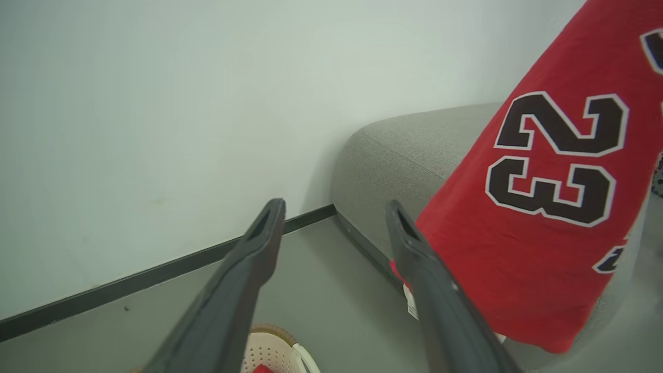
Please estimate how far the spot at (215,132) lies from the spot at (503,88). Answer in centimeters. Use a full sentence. distance from the spot at (215,132) to the spot at (503,88) is roughly 118.9 cm
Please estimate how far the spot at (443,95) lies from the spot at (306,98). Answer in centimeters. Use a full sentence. distance from the spot at (443,95) to the spot at (306,98) is roughly 51.9 cm
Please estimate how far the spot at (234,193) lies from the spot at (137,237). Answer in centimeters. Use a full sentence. distance from the spot at (234,193) to the spot at (137,237) is roughly 20.0 cm
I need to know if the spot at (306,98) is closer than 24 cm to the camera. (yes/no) No
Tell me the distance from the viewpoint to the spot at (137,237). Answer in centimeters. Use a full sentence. The camera sees the spot at (137,237) at a depth of 47.0 cm.
